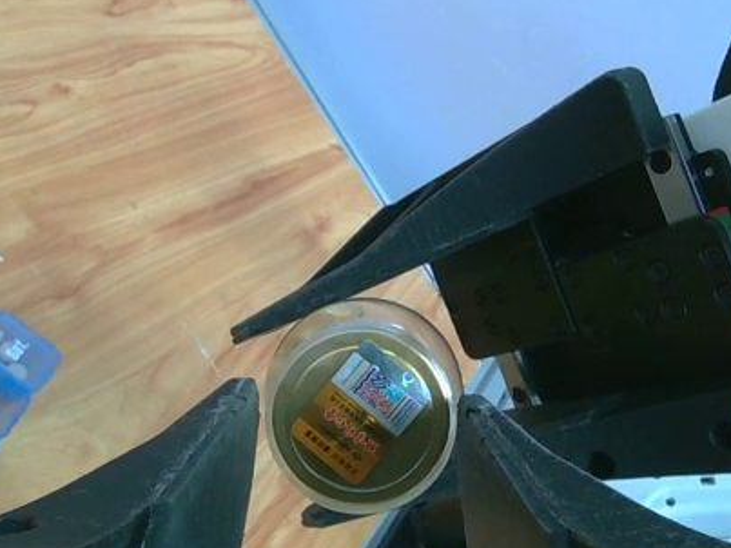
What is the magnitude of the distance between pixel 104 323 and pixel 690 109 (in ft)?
1.708

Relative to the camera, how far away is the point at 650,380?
0.626 feet

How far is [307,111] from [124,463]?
0.603 m

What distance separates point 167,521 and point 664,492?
424mm

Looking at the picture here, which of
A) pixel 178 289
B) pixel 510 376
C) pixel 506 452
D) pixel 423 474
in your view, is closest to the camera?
pixel 506 452

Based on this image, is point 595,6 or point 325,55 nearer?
point 595,6

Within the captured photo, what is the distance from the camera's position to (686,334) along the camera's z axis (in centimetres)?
17.9

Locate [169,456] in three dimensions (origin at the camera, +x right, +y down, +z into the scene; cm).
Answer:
(-2.8, 2.6, 9.8)

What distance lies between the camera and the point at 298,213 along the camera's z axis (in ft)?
1.952

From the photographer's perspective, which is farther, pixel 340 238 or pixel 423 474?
pixel 340 238

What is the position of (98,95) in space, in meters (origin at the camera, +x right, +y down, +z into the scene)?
(-0.182, -0.121, 0.486)

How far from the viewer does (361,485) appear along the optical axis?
0.481ft

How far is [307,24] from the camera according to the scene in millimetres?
764

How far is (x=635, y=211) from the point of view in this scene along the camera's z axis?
0.622ft

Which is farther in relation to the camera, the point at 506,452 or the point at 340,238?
the point at 340,238

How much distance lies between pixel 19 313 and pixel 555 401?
290 millimetres

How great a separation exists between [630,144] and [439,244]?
0.168ft

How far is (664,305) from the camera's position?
18.2 centimetres

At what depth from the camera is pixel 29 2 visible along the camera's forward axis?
476mm

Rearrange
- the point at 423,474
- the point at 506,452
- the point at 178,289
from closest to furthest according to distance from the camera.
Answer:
the point at 506,452
the point at 423,474
the point at 178,289

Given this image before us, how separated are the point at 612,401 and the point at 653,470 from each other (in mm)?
20

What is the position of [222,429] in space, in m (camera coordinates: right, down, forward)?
(-0.023, 0.025, 0.112)

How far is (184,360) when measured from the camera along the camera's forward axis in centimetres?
44.1
